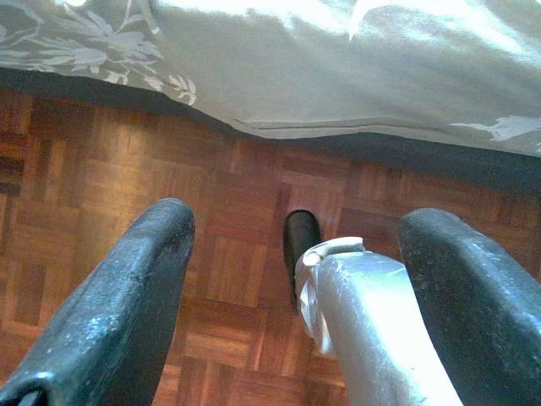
From the viewpoint, the wood floor at pixel [111, 134] is farther than the spot at pixel [471, 134] by approximately 37 centimeters.
As the crow flies, the spot at pixel [311, 197] to the wood floor at pixel [111, 134] is 41 centimeters.
In this photo, of the spot at pixel [302, 74] and the spot at pixel [13, 200], the one closer to the camera is the spot at pixel [302, 74].
The camera is separated from the spot at pixel [303, 385] by 69 centimeters.
The spot at pixel [311, 197] sits 66 centimeters from the camera.
The vector from the spot at pixel [291, 375] to the spot at pixel [13, 200] has a length of 67 centimeters.
The image puts the spot at pixel [401, 75] at a depth of 24 centimeters.
Straight-line distance, the spot at pixel [303, 385] to the spot at pixel [401, 75]: 65 centimeters.
